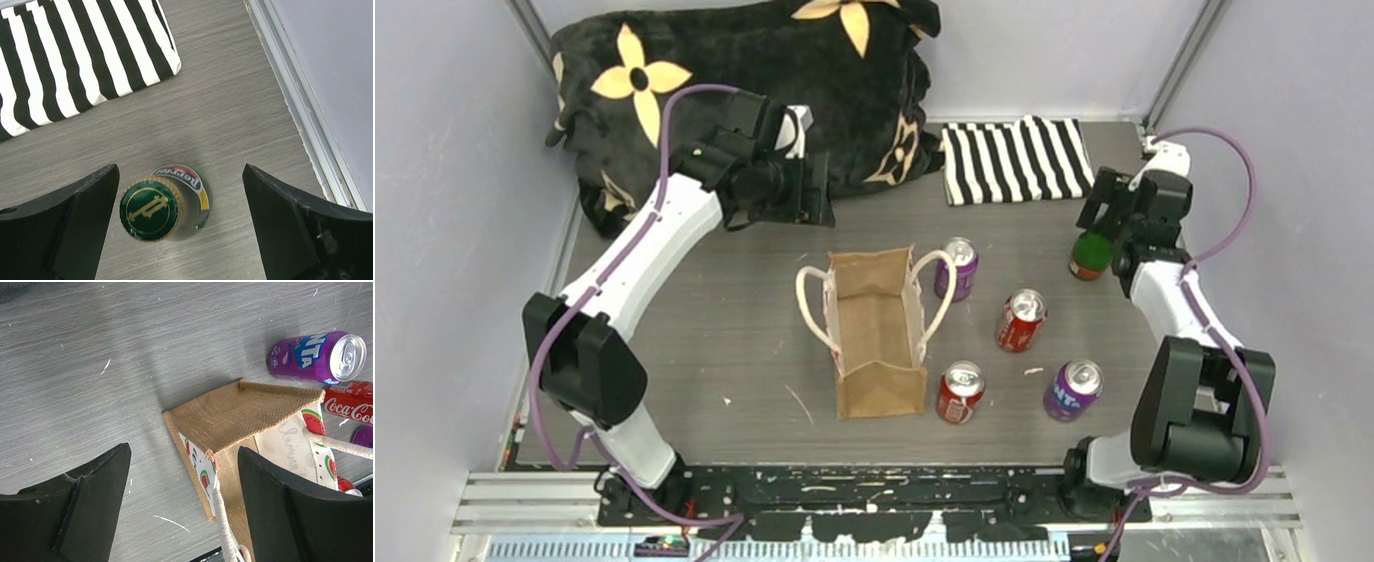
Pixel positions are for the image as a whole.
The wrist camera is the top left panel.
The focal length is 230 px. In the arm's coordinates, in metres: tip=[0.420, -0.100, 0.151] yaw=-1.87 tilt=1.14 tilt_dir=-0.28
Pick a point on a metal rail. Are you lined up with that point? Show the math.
Metal rail: at (303, 117)
Spot straight below the gripper: (180, 170)
Gap right in the image ≈ 0.148 m
Gap up in the image ≈ 0.084 m
Image right, in the arm's axes = (cos(yaw), sin(yaw)) = (cos(-1.87), sin(-1.87)) = (-0.295, -0.956)
Image up, in the arm's axes = (-sin(yaw), cos(yaw)) = (0.956, -0.295)
Move = gap right × image right + gap up × image up = 0.148 × (-0.295, -0.956) + 0.084 × (0.956, -0.295) = (0.037, -0.166) m
Target = tip + move = (0.420, -0.100) + (0.037, -0.166) = (0.457, -0.266) m
Distance to move = √(0.037² + (-0.166)²) = 0.170 m
Lined up (within 0.02 m)? 0.170 ≥ 0.02, so no
